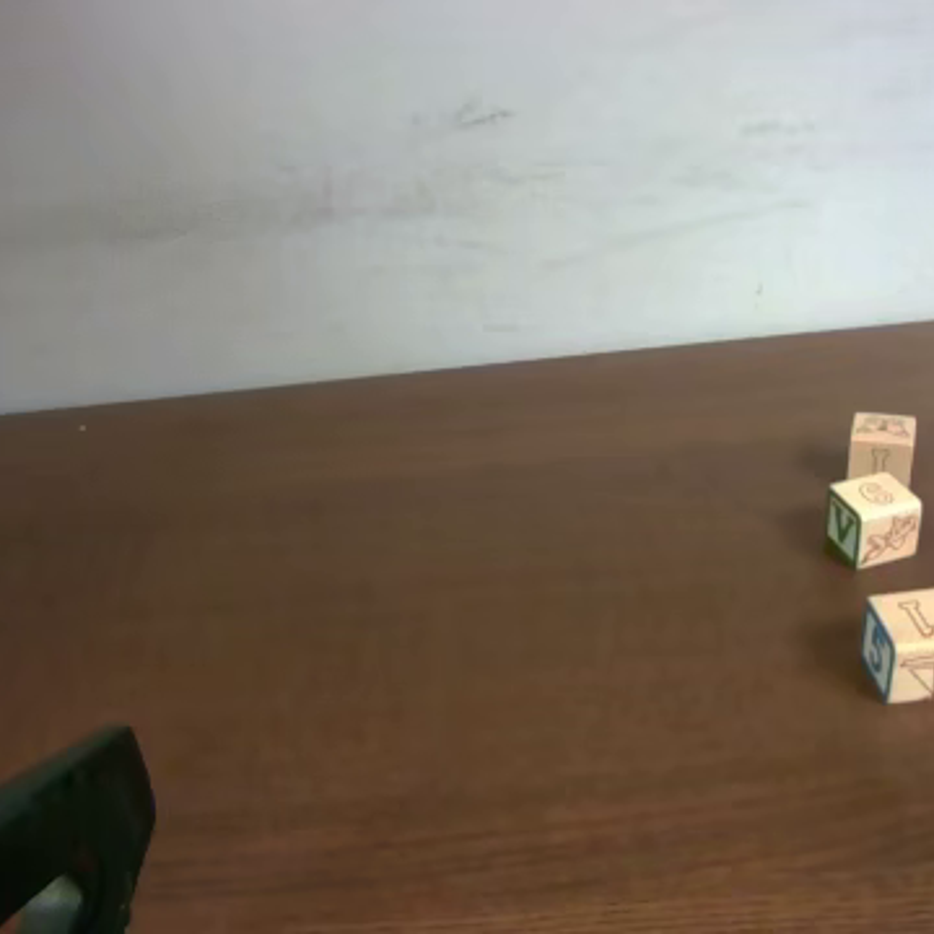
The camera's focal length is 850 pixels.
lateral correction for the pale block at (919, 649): right
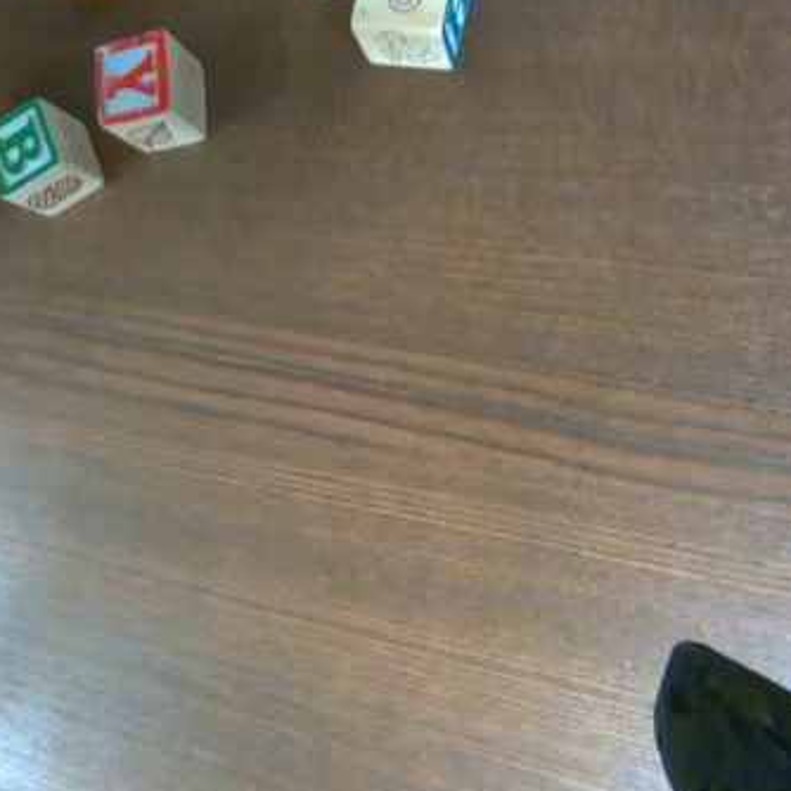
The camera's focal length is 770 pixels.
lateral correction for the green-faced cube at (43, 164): left
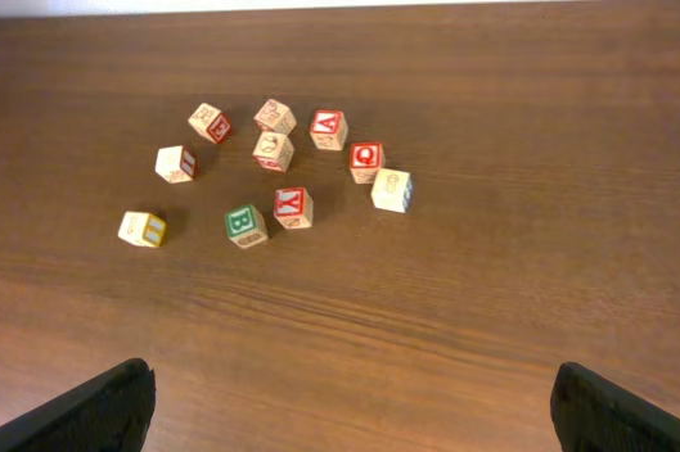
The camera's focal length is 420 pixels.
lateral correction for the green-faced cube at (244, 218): left
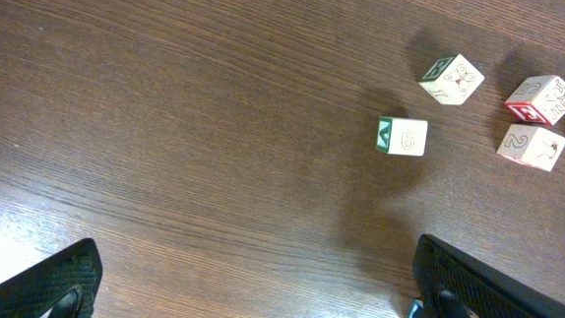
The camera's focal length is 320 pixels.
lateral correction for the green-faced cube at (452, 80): right
